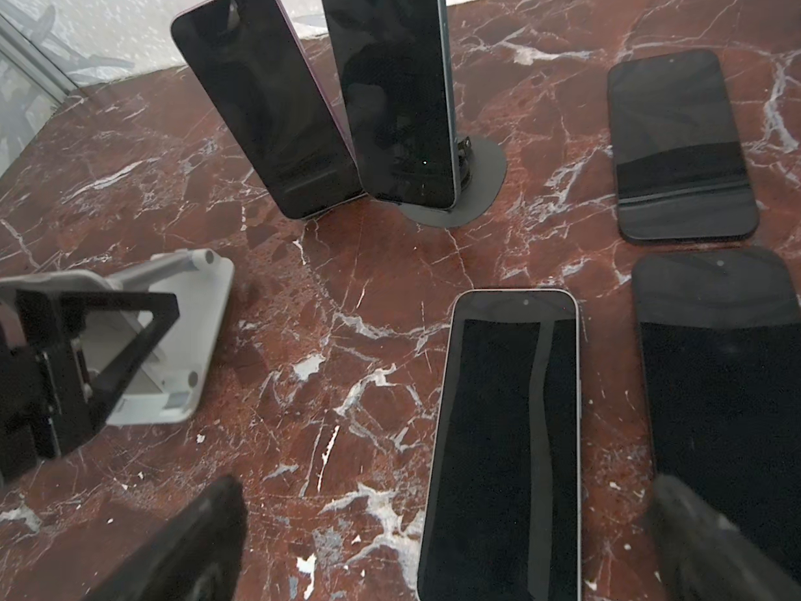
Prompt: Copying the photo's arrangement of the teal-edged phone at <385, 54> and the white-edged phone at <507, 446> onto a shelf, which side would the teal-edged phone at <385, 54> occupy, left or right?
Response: Left

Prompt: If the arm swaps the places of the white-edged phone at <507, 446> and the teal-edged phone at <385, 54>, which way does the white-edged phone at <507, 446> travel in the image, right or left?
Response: Left

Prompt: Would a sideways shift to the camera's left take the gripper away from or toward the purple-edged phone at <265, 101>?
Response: Toward

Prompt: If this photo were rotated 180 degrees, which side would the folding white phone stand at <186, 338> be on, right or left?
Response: Right

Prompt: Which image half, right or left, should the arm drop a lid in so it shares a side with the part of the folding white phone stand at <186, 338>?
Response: Left

